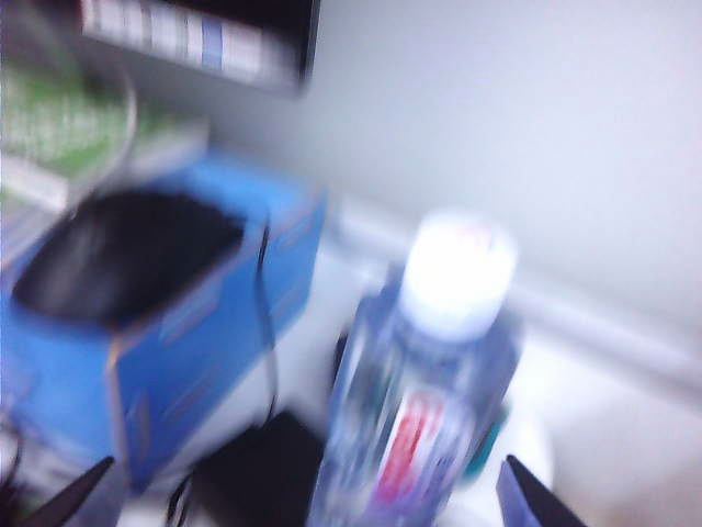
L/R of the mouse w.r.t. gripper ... Left.
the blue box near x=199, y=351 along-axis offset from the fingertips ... 15 centimeters.
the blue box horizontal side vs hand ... Left.
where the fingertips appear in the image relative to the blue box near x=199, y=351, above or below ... Below.
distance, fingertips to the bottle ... 7 centimeters.
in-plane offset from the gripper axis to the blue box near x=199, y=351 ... 9 centimeters left; 11 centimeters down.
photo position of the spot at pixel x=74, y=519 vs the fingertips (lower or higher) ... Lower.
